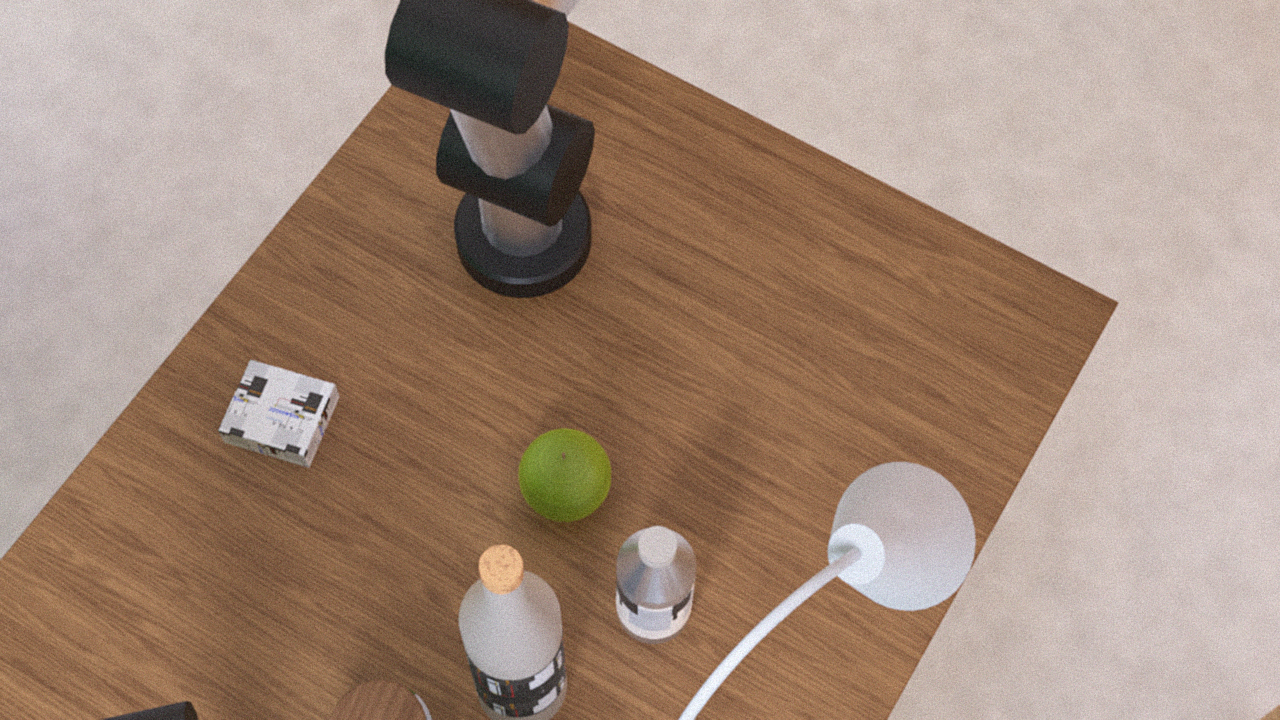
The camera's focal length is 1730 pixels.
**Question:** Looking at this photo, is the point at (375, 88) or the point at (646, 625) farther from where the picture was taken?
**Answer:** The point at (375, 88).

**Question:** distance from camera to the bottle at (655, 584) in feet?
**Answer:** Approximately 4.5 ft.

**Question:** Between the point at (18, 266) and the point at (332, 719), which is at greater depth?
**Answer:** The point at (18, 266).

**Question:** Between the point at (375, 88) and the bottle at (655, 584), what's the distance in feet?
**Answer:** Approximately 5.1 ft.

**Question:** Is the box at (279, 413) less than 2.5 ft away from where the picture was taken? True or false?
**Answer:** False.

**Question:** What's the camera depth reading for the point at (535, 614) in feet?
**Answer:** Approximately 4.1 ft.

